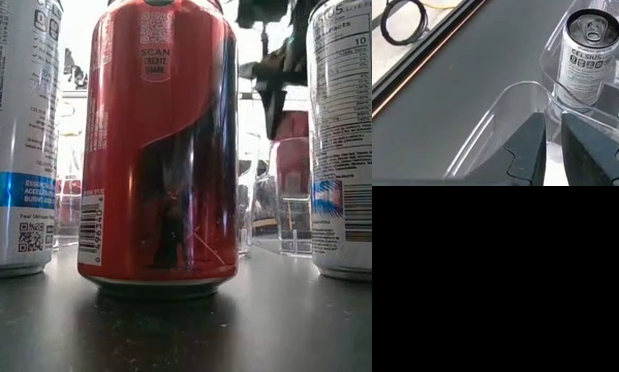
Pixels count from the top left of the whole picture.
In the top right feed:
1. how wide the silver-grey can at <591, 59> is, in cm? Roughly is fine. Tell me briefly.
Best guess: 5 centimeters.
2. What would the silver-grey can at <591, 59> measure tip to tip, in cm? Roughly is fine. Tell me briefly.
About 10 centimeters.
